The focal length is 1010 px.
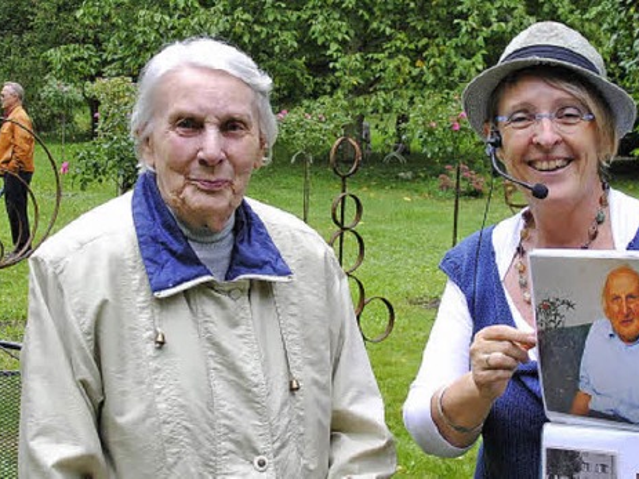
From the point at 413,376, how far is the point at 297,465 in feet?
12.8

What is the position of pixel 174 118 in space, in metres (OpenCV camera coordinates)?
(-0.28, -0.24, 1.98)

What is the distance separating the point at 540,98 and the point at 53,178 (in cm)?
1527

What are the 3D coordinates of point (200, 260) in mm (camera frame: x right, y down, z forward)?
(-236, 41, 2019)

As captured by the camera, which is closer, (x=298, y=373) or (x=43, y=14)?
(x=298, y=373)

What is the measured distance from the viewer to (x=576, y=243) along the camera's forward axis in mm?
2029

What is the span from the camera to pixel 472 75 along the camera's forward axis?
15609 millimetres

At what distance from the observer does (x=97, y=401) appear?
1.90 metres

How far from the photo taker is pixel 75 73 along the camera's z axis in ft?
58.5

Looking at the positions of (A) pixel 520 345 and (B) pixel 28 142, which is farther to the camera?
(B) pixel 28 142

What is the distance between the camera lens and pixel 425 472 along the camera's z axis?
4.37m

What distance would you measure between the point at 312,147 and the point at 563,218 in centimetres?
886

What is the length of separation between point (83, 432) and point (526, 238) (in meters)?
0.98

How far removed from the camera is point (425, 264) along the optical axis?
10.00 meters

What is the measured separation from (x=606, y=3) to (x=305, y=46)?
9.87m

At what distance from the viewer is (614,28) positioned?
7.02m

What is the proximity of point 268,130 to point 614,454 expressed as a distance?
958mm

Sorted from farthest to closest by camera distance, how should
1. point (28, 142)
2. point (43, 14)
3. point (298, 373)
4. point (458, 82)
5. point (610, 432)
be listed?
point (43, 14), point (458, 82), point (28, 142), point (298, 373), point (610, 432)

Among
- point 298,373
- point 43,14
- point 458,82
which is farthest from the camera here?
point 43,14

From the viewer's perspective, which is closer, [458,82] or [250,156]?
[250,156]

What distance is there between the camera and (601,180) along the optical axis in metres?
2.04

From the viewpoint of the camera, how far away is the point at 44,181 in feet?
52.3

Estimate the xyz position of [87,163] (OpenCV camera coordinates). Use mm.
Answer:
(-2122, -695, 9305)
